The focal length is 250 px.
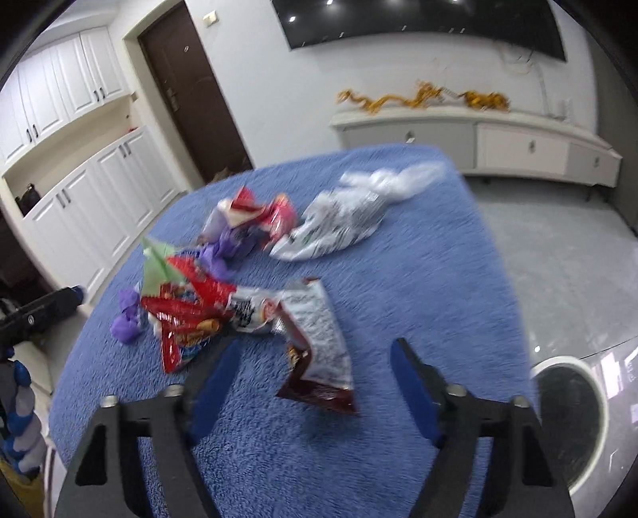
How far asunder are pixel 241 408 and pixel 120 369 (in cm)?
17.4

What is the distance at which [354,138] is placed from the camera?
906 mm

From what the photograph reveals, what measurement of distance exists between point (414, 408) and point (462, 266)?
129 mm

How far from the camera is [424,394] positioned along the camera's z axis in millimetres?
71

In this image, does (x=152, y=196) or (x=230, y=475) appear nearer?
(x=230, y=475)

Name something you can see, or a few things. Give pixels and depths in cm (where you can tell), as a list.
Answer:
- dark brown wrapper [319, 351]: 12.5 cm
- bin [566, 422]
- blue cover [419, 279]: 16.9 cm

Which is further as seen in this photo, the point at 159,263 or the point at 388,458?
the point at 159,263

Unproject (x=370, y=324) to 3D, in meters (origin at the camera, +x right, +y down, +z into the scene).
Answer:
(0.036, 0.031, 0.157)

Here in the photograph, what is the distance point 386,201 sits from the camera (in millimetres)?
236

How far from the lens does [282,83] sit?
3.241 feet

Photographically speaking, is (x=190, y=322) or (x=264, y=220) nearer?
(x=190, y=322)

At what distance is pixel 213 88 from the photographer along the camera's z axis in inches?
57.56

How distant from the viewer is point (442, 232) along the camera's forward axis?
19.4 cm

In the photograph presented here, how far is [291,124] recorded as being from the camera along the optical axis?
1175 millimetres

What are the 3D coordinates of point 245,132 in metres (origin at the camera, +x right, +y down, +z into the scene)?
(-0.423, -0.873, 1.252)

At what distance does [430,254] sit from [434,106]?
1.124 m

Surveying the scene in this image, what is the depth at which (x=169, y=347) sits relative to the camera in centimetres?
17.1

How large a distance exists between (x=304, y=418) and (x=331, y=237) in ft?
0.460
